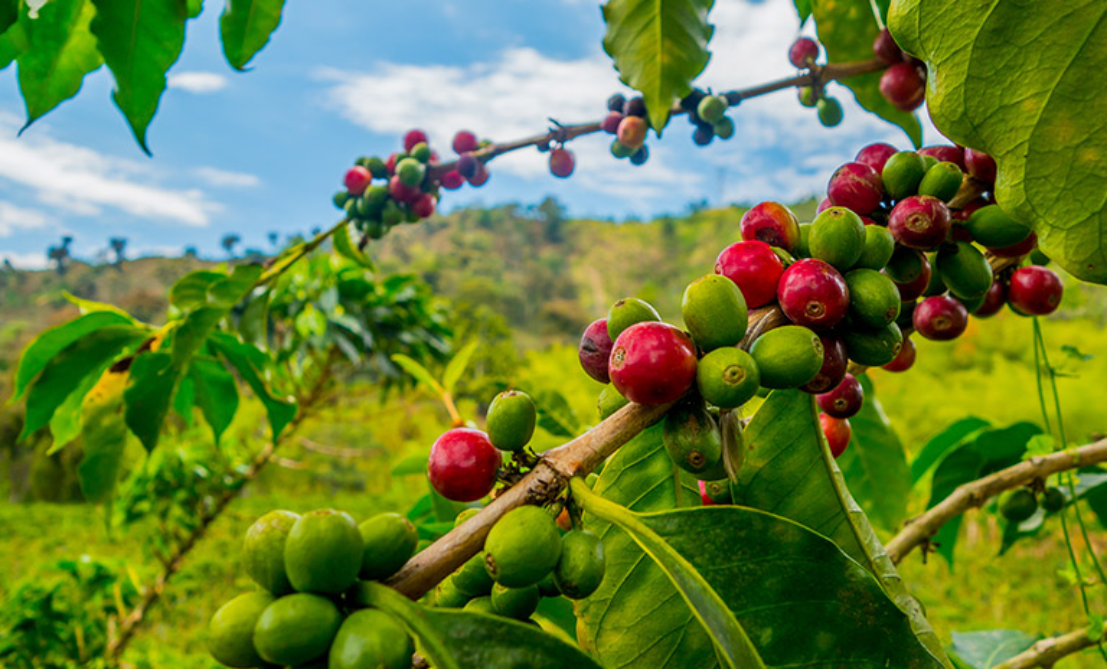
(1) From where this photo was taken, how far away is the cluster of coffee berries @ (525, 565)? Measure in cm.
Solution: 13.3 cm
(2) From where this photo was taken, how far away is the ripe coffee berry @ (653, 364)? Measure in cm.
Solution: 14.8 cm
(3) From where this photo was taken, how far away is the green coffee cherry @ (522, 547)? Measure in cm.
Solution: 13.4 cm
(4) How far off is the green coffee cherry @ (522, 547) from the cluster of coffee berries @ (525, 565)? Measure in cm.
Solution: 0.3 cm
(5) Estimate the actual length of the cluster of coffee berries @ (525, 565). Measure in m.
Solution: 0.031 m
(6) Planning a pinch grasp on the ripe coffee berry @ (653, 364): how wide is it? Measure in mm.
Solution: 15 mm
